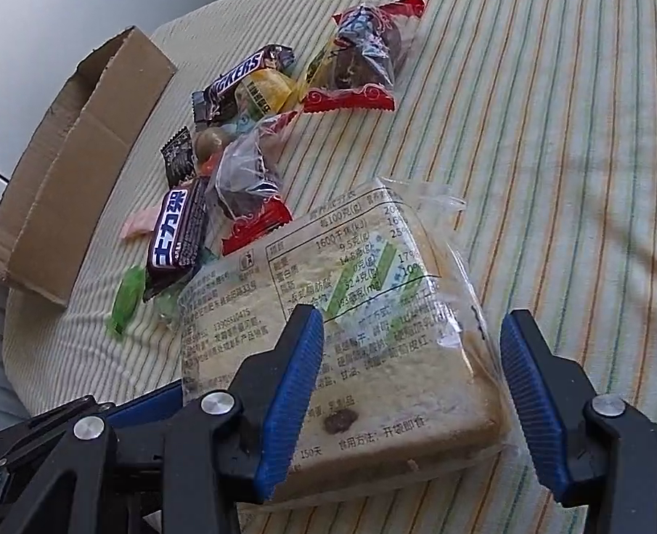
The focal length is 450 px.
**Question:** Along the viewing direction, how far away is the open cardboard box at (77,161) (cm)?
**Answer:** About 31.5 cm.

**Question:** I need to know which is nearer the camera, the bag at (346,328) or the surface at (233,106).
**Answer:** Should be the bag at (346,328).

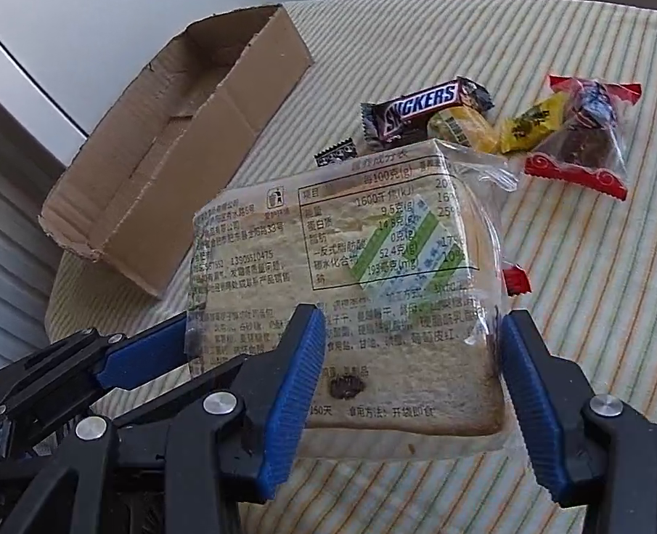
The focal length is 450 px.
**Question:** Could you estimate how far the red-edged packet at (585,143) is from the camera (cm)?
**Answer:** Looks like 18.4 cm.

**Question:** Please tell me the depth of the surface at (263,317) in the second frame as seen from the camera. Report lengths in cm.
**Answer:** Maybe 13.7 cm.

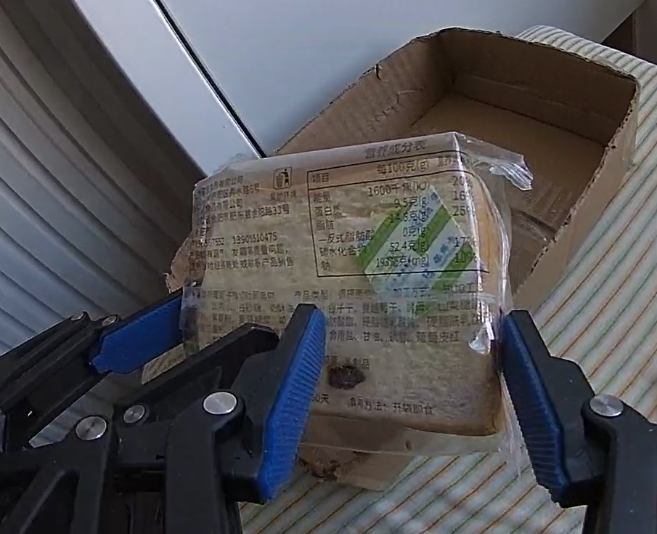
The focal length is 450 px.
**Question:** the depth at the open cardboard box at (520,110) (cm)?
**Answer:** Depth: 28.0 cm.

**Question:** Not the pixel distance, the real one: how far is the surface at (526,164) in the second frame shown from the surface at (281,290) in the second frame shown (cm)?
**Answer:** approx 14.7 cm

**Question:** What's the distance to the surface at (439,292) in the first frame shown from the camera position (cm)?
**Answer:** I'd say 11.4 cm.

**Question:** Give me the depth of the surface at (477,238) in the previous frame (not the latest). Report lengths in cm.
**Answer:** It's 11.2 cm away.

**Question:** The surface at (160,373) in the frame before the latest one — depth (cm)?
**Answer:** The camera is 16.6 cm from the surface at (160,373) in the frame before the latest one.

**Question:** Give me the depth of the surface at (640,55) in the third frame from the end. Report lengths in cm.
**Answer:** The camera is 13.6 cm from the surface at (640,55) in the third frame from the end.

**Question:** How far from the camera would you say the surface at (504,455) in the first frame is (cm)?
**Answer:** Looks like 12.1 cm.

